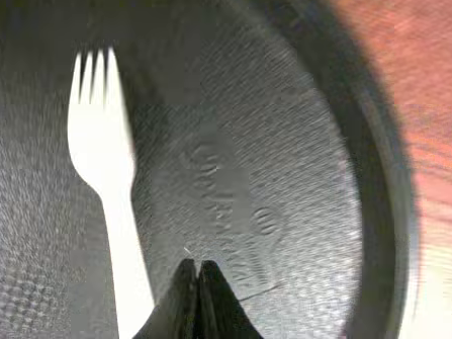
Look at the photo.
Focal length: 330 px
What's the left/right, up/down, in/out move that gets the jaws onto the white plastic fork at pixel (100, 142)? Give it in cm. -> left: 4.0, up: 2.0, forward: 5.4
